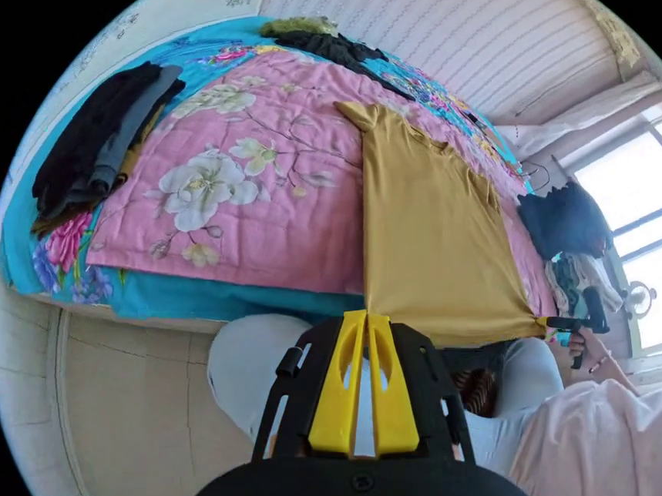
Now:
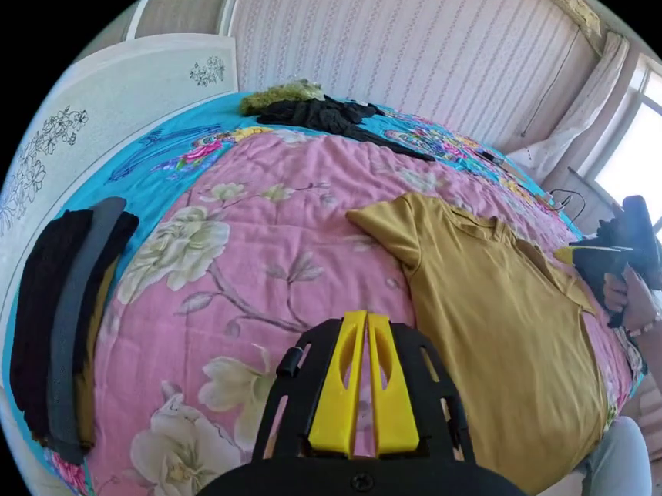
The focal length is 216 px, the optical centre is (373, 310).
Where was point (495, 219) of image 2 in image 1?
[446, 144]
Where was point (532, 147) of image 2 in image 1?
[522, 127]
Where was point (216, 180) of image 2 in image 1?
[245, 73]
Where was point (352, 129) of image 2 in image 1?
[354, 64]
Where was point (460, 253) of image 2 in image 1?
[405, 146]
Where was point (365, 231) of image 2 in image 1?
[343, 113]
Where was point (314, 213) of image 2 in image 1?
[311, 102]
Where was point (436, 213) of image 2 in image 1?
[396, 122]
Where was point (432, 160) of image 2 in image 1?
[413, 100]
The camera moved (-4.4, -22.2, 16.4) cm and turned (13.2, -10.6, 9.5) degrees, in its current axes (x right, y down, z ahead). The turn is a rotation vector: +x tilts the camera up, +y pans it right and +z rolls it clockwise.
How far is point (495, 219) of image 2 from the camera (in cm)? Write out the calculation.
Match in image 1: (446, 144)
Lens distortion: too large to triangulate
Depth ≈ 51.4 cm
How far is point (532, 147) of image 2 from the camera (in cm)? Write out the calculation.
Match in image 1: (522, 127)
Lens distortion: too large to triangulate
Depth ≈ 140.9 cm
